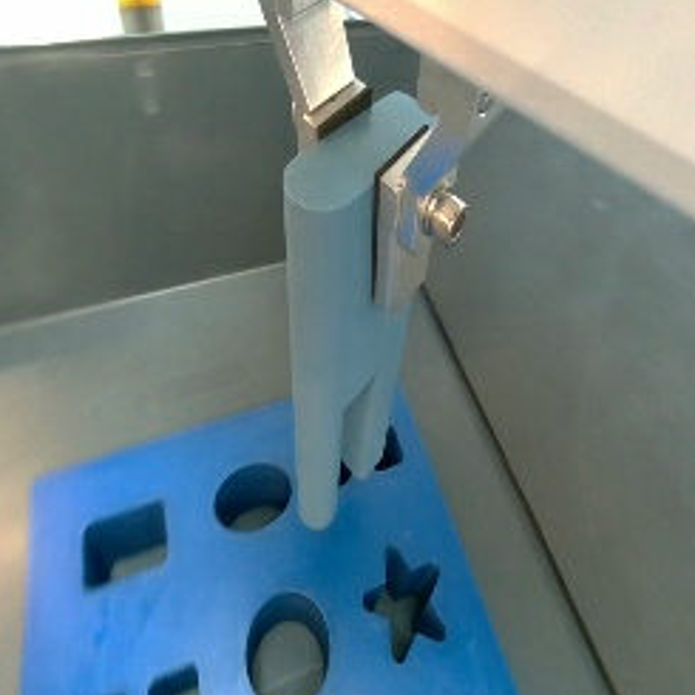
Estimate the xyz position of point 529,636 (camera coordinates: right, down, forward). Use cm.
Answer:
(12.0, 14.3, 29.0)

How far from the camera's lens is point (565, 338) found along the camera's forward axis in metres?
0.330

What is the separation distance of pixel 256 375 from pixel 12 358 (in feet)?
0.629

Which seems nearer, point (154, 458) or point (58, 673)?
point (58, 673)

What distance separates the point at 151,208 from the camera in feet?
1.179

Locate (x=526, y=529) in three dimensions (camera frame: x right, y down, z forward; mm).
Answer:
(132, 100, 325)

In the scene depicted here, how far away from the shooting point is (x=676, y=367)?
283 millimetres

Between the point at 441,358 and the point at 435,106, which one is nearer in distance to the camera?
the point at 435,106

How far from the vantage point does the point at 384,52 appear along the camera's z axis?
366mm

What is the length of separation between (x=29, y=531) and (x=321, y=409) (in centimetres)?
18.8

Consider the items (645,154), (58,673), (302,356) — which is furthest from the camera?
(58,673)

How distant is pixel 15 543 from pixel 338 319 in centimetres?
27.3

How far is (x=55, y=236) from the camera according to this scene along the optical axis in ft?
1.113

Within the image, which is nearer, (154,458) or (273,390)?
(154,458)

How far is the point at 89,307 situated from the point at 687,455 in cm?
45.0

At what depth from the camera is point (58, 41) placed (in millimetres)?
291

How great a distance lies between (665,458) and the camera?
278mm

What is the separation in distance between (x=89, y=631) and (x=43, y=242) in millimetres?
231

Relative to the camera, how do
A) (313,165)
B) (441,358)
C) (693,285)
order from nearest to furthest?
(313,165), (693,285), (441,358)

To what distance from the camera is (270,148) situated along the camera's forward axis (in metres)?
0.374

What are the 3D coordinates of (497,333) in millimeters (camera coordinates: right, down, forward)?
(124, -9, 367)

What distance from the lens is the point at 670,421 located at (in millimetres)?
280

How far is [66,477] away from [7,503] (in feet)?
0.254
